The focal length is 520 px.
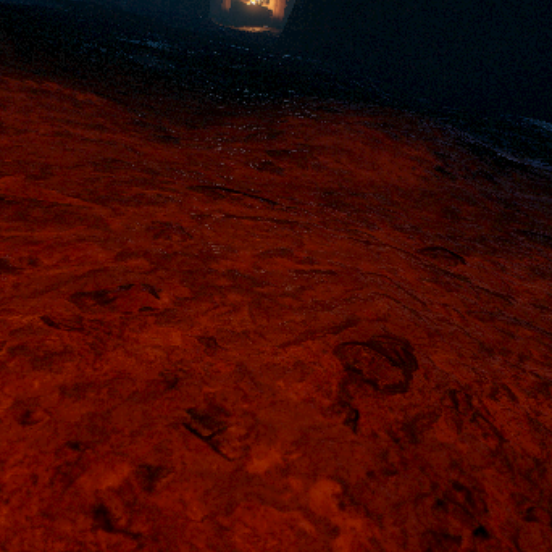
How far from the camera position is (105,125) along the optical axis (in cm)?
232

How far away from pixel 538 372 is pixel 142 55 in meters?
4.46

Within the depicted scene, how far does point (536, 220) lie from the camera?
2.43 meters

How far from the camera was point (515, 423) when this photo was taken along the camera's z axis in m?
0.90

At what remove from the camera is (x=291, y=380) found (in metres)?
0.82

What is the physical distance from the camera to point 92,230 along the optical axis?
49.4 inches

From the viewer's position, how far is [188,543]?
523mm

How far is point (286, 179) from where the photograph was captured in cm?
223

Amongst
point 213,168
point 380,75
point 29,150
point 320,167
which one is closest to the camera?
point 29,150

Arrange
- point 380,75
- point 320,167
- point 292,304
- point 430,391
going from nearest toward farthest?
point 430,391 < point 292,304 < point 320,167 < point 380,75

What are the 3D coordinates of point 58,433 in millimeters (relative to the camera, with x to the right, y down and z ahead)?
(-291, 210, 643)

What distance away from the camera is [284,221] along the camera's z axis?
158 cm

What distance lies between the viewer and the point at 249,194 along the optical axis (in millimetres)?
1880

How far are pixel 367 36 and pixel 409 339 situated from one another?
797 cm

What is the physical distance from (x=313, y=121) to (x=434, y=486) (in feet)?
8.41

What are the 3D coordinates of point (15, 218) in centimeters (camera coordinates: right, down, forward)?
(-64, -14, 125)

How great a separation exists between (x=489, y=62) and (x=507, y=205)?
20.1ft

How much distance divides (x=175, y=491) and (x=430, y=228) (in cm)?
162

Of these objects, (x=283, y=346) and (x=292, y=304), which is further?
(x=292, y=304)

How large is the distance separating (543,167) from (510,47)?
196 inches

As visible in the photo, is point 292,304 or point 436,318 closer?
point 292,304

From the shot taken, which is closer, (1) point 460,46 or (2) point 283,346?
(2) point 283,346

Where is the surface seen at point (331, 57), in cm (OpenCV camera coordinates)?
(74, -304, 802)
